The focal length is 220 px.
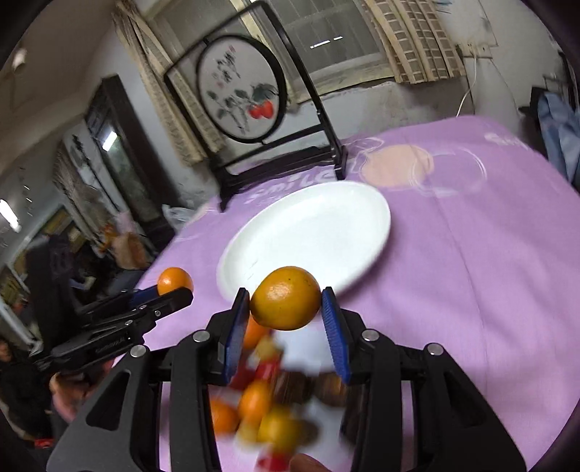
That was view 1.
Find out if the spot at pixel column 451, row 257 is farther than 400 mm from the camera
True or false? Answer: False.
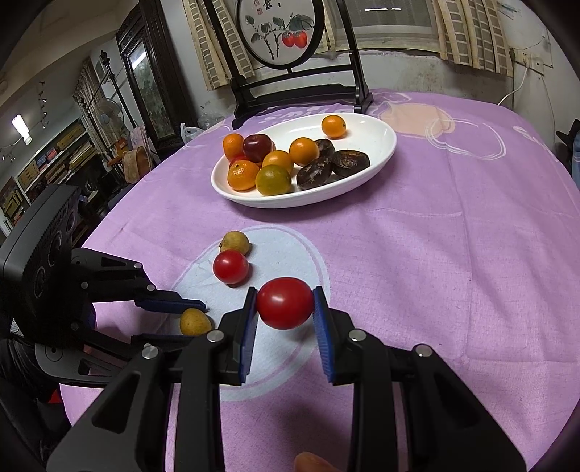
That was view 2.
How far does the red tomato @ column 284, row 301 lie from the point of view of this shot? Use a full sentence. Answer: The red tomato @ column 284, row 301 has a depth from the camera of 106 mm.
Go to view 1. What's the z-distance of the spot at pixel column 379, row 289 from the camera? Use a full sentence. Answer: The depth of the spot at pixel column 379, row 289 is 217 mm.
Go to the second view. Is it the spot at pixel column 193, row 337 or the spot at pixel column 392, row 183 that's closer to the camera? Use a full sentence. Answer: Of the spot at pixel column 193, row 337 and the spot at pixel column 392, row 183, the lower depth value goes to the spot at pixel column 193, row 337.
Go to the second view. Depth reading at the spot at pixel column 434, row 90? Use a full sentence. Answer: Along the camera's viewing axis, the spot at pixel column 434, row 90 is 681 mm out.
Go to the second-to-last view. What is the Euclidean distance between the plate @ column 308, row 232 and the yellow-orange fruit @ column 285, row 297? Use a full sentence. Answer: The estimated distance from the yellow-orange fruit @ column 285, row 297 to the plate @ column 308, row 232 is 241 mm.
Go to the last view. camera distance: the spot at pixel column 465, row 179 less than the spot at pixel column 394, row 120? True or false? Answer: True.
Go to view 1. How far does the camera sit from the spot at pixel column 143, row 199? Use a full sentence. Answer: The spot at pixel column 143, row 199 appears at a camera distance of 1469 mm.
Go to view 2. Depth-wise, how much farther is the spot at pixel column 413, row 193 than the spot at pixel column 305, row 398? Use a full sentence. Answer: The camera's distance to the spot at pixel column 413, row 193 is greater than its distance to the spot at pixel column 305, row 398 by 94 mm.
